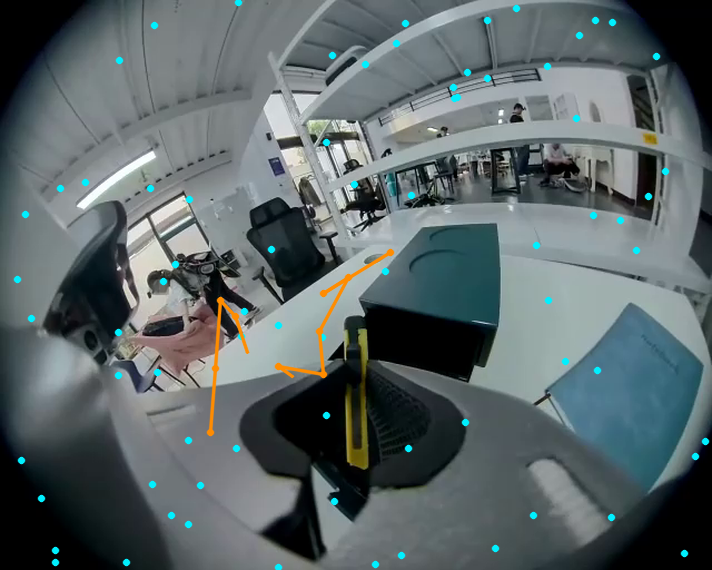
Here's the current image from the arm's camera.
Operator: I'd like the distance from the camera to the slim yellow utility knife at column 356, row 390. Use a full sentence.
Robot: The slim yellow utility knife at column 356, row 390 has a depth from the camera of 0.3 ft.
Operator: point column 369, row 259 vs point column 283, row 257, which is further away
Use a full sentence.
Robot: Of point column 369, row 259 and point column 283, row 257, the one with the larger depth is point column 283, row 257.
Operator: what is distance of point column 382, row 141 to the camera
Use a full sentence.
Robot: The camera is separated from point column 382, row 141 by 16.6 ft.
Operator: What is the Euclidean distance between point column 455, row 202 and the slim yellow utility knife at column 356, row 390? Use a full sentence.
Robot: The 3D distance between point column 455, row 202 and the slim yellow utility knife at column 356, row 390 comes to 9.2 ft.
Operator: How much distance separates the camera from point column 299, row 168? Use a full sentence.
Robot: From the lens, point column 299, row 168 is about 12.1 ft away.
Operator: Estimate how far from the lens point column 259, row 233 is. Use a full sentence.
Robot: The camera's distance to point column 259, row 233 comes out to 4.1 ft.
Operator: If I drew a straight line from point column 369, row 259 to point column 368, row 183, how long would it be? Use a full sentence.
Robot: Taking depth into account, point column 369, row 259 and point column 368, row 183 are 9.2 ft apart.
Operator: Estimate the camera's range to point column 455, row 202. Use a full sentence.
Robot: From where the picture was taken, point column 455, row 202 is about 7.1 ft away.
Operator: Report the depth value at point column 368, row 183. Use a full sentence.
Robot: Looking through the camera, point column 368, row 183 is about 9.0 ft away.
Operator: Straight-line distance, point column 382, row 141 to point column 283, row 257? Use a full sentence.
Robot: Measured in 3D, the distance from point column 382, row 141 to point column 283, row 257 is 20.4 ft.
